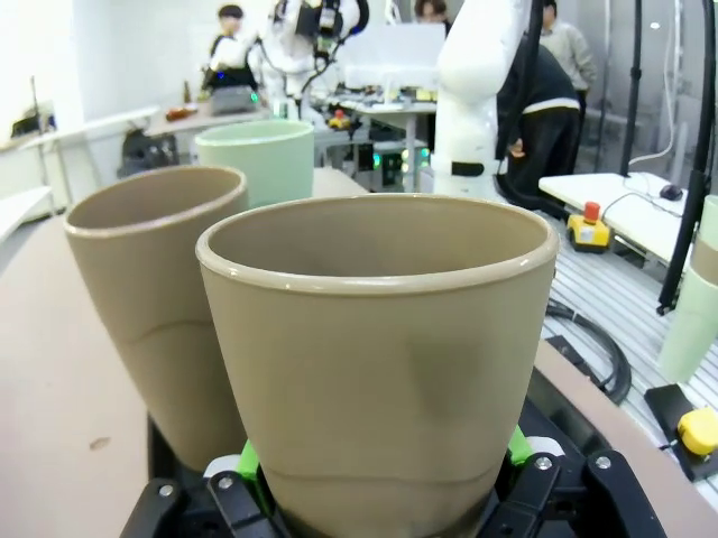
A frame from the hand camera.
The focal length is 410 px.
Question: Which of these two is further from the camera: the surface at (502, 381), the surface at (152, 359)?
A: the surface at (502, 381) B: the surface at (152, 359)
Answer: B

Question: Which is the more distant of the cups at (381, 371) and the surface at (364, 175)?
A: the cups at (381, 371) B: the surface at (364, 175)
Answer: B

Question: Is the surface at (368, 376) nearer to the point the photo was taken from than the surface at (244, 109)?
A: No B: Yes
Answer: B

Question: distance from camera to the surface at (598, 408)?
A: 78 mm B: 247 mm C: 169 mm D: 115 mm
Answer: B

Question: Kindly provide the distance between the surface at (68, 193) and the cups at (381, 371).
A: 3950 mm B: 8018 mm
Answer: A

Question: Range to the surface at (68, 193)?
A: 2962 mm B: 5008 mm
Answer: A

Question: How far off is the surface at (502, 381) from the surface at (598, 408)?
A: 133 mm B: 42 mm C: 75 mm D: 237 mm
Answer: D

